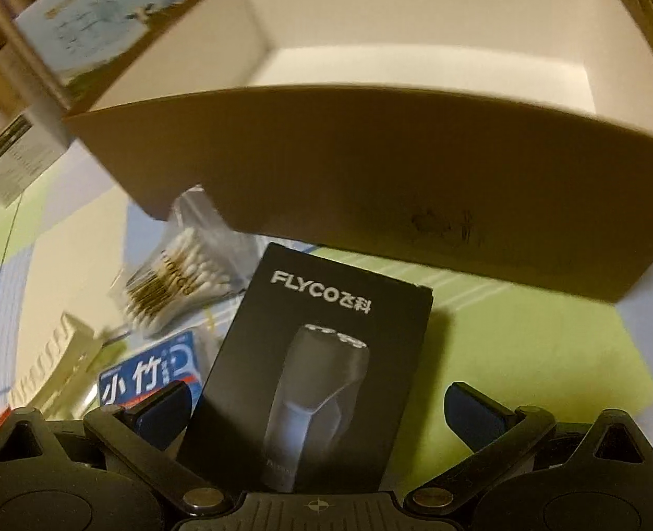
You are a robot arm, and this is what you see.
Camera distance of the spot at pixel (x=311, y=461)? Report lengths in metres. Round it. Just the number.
0.13
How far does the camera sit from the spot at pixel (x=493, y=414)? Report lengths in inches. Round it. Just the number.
4
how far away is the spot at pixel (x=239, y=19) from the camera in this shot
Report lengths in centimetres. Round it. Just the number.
34
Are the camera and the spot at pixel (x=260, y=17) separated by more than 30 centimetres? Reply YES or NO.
YES
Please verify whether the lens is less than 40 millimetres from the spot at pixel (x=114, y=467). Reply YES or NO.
NO
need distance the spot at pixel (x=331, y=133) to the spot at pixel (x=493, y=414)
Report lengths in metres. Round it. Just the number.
0.12
